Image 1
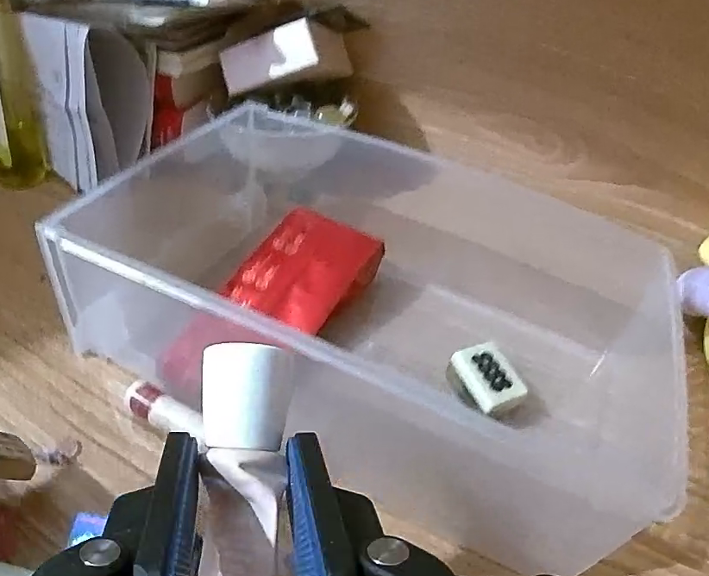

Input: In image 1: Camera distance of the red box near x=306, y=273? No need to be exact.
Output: about 11 inches
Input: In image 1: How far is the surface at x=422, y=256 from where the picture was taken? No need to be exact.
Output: about 12 inches
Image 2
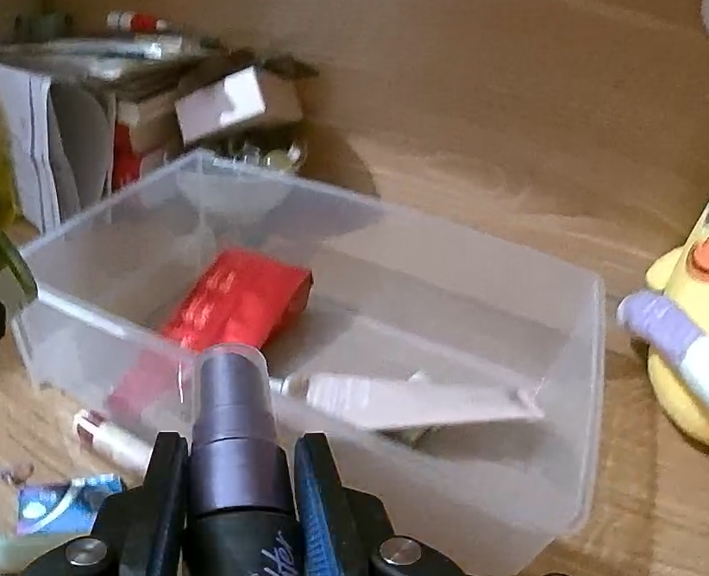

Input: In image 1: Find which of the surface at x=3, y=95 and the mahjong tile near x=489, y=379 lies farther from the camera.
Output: the surface at x=3, y=95
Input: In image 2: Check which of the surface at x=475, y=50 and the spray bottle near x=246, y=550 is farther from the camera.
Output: the surface at x=475, y=50
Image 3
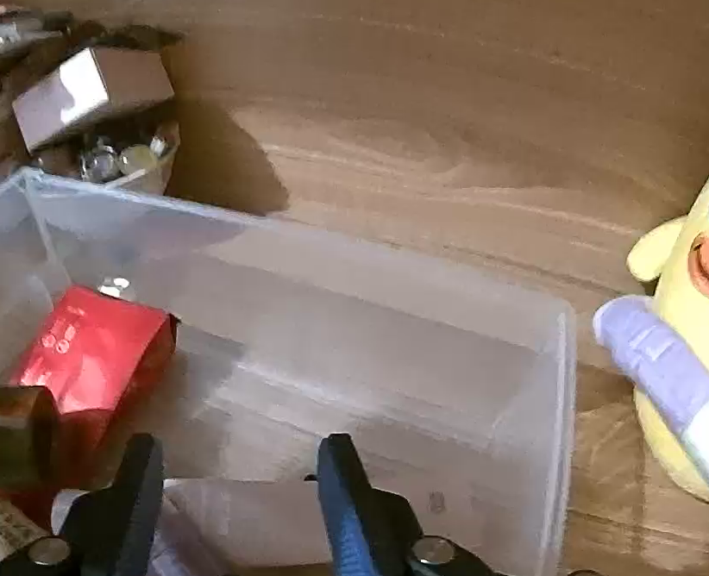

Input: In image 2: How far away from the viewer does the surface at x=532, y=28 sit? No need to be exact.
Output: about 13 inches
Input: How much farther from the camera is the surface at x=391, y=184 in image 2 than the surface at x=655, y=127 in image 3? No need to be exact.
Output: 7 inches
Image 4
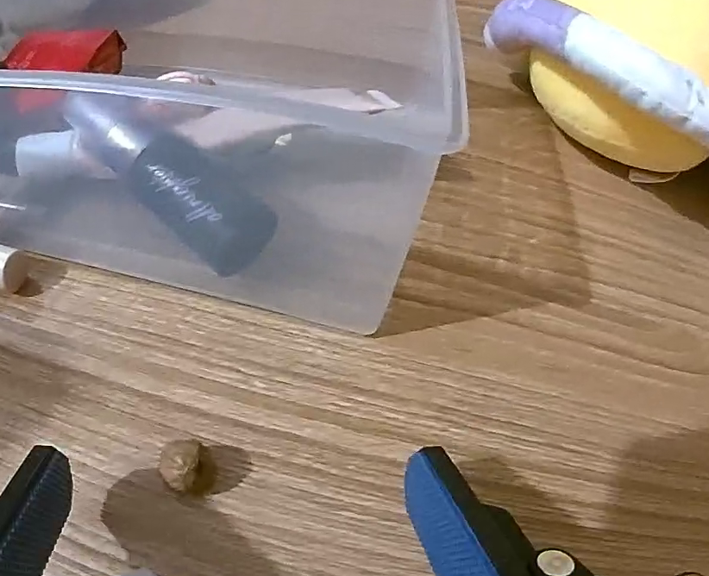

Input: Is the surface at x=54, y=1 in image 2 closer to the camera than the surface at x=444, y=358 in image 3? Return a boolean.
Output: false
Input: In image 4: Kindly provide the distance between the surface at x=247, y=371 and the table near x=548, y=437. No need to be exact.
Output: about 4 inches
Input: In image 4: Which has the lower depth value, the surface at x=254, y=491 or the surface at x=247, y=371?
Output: the surface at x=254, y=491
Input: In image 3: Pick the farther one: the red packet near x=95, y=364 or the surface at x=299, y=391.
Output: the surface at x=299, y=391
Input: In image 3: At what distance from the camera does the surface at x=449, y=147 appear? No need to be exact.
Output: about 12 inches
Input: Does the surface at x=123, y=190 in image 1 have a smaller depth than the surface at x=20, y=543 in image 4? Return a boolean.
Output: false
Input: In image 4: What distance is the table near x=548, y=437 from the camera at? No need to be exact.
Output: about 6 inches
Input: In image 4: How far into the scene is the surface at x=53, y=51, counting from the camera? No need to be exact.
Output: about 9 inches
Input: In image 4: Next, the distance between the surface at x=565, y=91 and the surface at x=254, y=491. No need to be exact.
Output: about 9 inches
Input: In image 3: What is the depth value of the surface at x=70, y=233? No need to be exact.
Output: about 9 inches
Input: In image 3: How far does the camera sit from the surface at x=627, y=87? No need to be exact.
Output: about 10 inches
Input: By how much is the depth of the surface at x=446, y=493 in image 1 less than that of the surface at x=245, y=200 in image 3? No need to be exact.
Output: 7 inches
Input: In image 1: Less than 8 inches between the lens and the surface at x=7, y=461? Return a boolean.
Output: true
